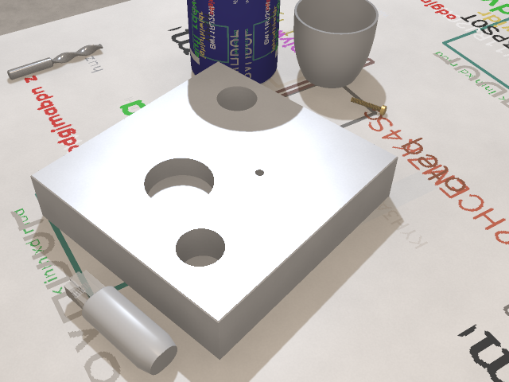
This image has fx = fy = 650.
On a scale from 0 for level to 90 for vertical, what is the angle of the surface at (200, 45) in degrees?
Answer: 90 deg
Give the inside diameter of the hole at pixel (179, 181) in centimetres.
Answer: 3.2 centimeters
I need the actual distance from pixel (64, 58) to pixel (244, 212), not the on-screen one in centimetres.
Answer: 19.0 centimeters
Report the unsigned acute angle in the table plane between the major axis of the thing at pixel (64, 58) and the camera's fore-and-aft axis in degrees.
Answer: 56 deg
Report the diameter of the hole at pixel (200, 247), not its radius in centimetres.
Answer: 2.1 centimeters
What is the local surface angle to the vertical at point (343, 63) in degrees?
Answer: 8 deg
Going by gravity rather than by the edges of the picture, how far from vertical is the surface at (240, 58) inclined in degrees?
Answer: 0 deg
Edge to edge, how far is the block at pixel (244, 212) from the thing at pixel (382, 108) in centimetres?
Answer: 4.8 centimeters
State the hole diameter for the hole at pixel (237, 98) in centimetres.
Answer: 2.1 centimeters
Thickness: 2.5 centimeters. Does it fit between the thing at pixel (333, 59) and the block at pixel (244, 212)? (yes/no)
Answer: yes
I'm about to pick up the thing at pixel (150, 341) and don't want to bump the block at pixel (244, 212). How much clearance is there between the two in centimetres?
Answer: 0.8 centimeters
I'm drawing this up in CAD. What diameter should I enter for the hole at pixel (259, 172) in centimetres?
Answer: 0.4 centimeters
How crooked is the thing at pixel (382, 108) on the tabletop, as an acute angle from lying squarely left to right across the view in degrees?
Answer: 30 deg
